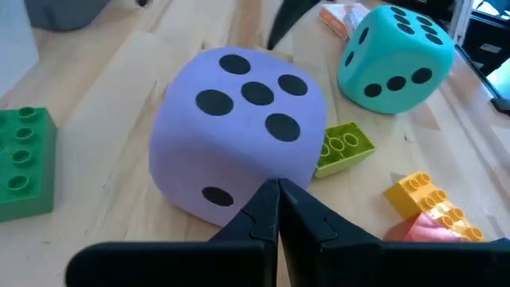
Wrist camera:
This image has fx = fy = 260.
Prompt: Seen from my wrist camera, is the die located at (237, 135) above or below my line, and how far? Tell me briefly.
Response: Roughly 0.9 inches up.

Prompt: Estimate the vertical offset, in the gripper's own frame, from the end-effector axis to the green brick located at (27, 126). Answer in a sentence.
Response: The green brick located at (27, 126) is 0.6 inches up.

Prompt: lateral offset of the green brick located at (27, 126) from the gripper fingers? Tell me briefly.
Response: Probably 5.7 inches to the left.

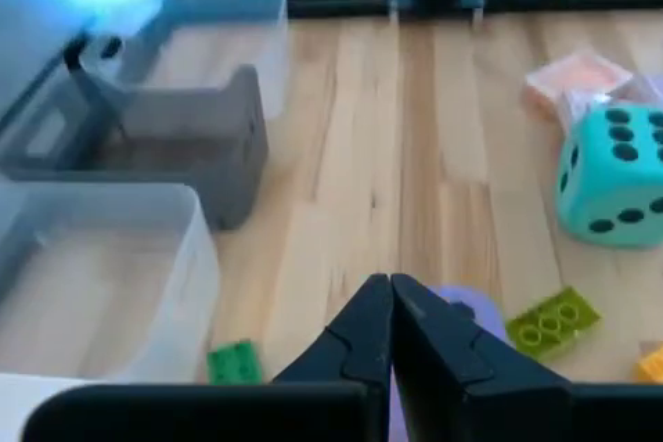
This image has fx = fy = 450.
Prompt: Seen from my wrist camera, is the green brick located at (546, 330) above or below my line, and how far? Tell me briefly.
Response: Roughly 4.6 inches down.

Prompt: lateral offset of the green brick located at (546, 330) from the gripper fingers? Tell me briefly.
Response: Probably 4.6 inches to the right.

